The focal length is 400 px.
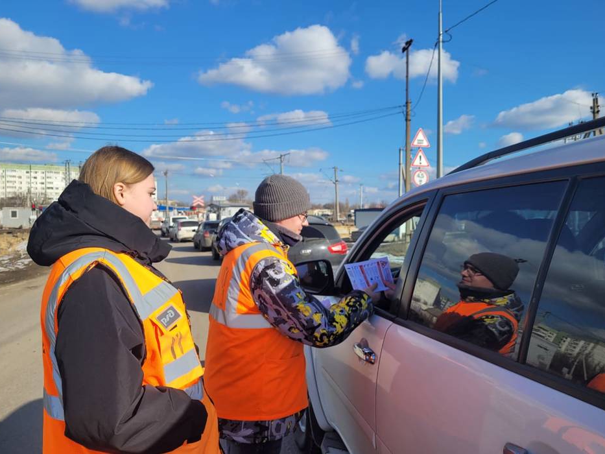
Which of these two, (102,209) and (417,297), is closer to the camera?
(102,209)

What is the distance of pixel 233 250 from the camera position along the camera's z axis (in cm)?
186

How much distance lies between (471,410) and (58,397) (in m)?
1.26

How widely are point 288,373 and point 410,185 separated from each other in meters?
14.4

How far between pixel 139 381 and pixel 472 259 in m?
1.25

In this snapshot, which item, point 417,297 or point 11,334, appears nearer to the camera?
point 417,297

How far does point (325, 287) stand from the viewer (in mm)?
2492

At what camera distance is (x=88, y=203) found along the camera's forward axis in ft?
4.30

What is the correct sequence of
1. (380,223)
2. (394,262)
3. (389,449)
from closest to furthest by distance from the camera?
(389,449)
(380,223)
(394,262)

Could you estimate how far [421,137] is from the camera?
11980 millimetres

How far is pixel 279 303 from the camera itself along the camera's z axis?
168 centimetres

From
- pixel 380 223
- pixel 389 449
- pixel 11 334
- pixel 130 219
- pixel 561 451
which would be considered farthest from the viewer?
pixel 11 334

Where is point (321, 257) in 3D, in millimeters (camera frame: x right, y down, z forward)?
(364, 586, 7692)

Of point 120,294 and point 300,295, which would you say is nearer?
point 120,294

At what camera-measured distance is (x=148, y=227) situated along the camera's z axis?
1517mm

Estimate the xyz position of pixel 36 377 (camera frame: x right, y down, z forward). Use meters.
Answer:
(-3.01, 1.70, 4.49)

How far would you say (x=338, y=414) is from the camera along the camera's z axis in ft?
7.43

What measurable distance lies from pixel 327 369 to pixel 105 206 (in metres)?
1.68

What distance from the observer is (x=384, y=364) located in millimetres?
1713

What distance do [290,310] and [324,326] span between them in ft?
0.56

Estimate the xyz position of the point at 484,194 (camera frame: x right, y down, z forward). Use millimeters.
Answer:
(690, -124, 1510)

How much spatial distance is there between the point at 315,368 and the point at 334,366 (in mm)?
404

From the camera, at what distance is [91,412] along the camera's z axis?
3.47 feet
